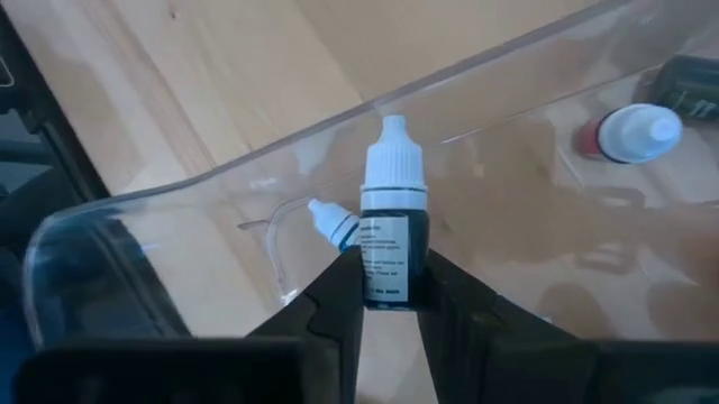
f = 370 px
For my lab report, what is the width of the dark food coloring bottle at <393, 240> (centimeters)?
approximately 1.7 cm
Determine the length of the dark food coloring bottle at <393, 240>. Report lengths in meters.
approximately 0.053 m
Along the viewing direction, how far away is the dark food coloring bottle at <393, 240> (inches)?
approximately 3.6 in
